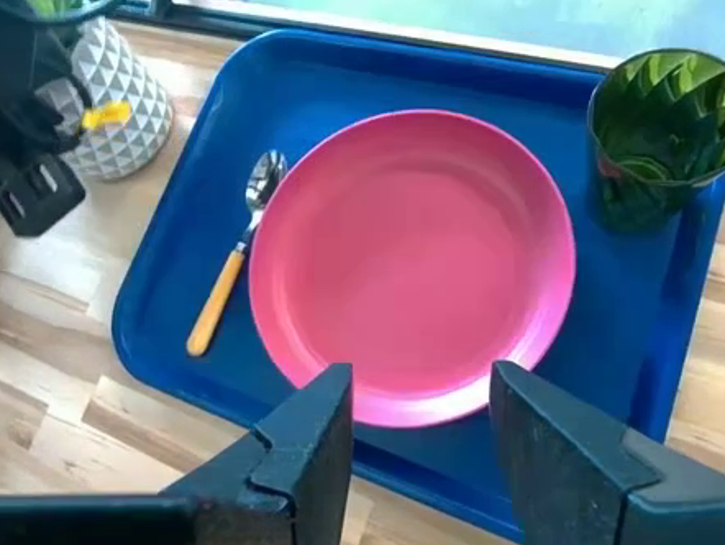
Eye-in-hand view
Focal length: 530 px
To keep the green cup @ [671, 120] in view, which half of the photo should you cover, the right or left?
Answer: left
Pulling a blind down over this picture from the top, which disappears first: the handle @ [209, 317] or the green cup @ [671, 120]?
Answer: the green cup
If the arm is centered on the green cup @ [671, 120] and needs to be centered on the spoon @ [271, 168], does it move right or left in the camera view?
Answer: left
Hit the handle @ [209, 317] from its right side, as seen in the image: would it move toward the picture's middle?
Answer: no
